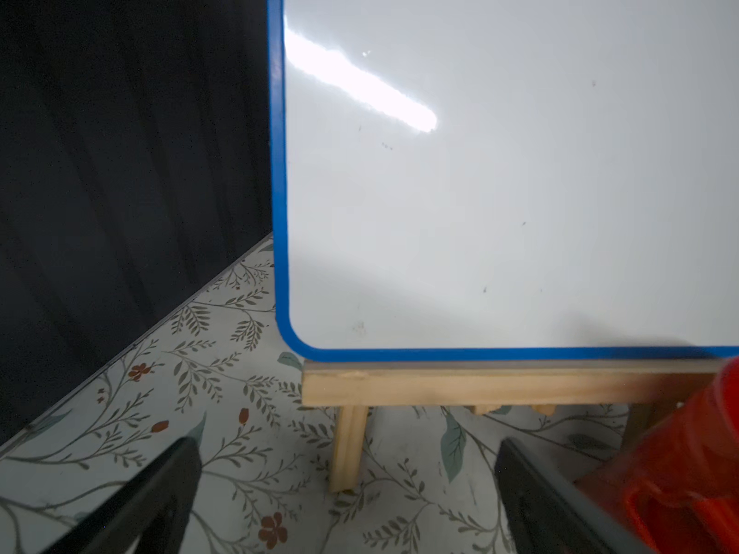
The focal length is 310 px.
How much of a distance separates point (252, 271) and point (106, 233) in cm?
12.4

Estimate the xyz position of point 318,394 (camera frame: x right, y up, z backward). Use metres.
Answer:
(-0.022, -0.047, -0.130)

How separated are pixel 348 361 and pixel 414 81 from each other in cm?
10.7

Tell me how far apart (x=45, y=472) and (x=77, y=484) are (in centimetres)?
2.2

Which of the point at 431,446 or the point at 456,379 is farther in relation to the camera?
the point at 431,446

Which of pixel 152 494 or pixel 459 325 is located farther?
pixel 459 325

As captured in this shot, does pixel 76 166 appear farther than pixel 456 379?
Yes

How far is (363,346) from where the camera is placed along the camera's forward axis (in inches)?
5.49

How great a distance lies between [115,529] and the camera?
0.193 ft

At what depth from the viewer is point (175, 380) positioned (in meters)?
0.212

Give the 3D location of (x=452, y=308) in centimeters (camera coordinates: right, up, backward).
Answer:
(3.6, -1.3, -14.1)

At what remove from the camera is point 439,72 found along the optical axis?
0.113m

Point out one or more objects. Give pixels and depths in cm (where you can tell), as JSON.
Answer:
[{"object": "red cup", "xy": [719, 456]}, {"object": "whiteboard", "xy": [527, 191], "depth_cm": 13.1}]

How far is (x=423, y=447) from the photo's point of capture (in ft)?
0.664

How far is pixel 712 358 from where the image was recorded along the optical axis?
0.172 meters

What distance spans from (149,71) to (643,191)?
319 millimetres

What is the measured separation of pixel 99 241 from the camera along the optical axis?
0.225 meters

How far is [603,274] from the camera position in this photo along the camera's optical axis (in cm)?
14.8
